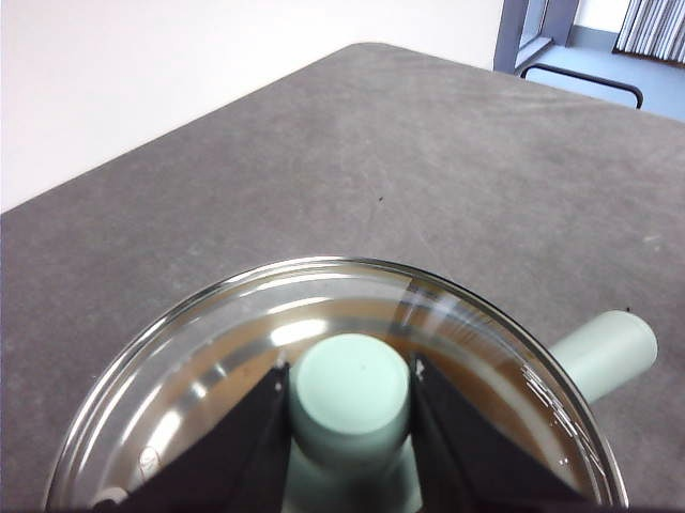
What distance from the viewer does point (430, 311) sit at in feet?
0.627

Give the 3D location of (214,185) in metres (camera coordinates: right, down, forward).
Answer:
(-0.146, -0.077, 0.524)

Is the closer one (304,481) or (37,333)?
(304,481)

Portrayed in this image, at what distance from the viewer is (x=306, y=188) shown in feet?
1.714

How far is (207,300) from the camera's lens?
18.3cm

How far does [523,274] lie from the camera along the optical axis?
1.403ft

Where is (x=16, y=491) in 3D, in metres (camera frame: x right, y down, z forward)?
(-0.201, 0.141, 0.291)

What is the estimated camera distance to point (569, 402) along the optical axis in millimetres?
161

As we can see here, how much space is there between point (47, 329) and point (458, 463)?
0.394 meters

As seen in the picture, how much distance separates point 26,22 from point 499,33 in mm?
1226

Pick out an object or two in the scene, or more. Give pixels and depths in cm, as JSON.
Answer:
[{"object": "lid", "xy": [213, 364], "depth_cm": 17.7}]

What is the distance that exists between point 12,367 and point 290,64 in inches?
21.88

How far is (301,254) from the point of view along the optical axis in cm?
44.6

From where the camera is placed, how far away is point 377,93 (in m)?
0.693

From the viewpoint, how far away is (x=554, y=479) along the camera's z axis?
7.1 cm

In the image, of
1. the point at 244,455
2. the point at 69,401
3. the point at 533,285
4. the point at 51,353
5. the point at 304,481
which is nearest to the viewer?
the point at 244,455

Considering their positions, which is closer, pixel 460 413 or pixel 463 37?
pixel 460 413

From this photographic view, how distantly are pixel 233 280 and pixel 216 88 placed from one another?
53.1 centimetres
